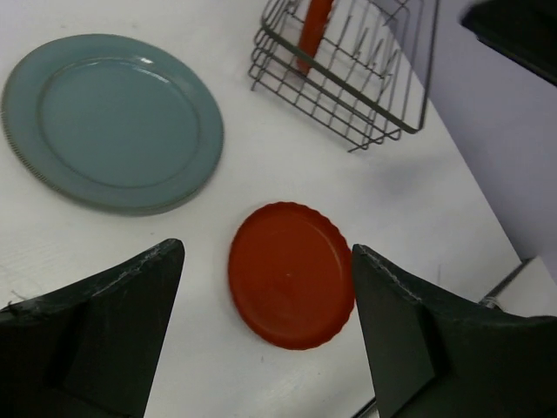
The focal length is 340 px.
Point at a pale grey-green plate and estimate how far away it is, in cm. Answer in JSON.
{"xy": [110, 121], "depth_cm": 37.2}
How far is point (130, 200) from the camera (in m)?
0.349
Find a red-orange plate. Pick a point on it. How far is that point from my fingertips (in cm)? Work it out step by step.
Where the fingertips would meet: at (264, 250), depth ≈ 14.9 cm
Red-orange plate: at (289, 261), depth ≈ 41.8 cm
Forward = object depth - fingertip depth = 41.8 - 14.9 = 26.9 cm
Right of the fingertips ≈ 1.9 cm
Down from the fingertips ≈ 4.3 cm
Straight-line distance = √(forward² + right² + down²) = √(26.9² + 1.9² + 4.3²) = 27.3 cm
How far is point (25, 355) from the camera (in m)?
0.059
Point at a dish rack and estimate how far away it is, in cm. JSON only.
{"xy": [381, 89], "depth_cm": 61.0}
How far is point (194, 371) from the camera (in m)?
0.334
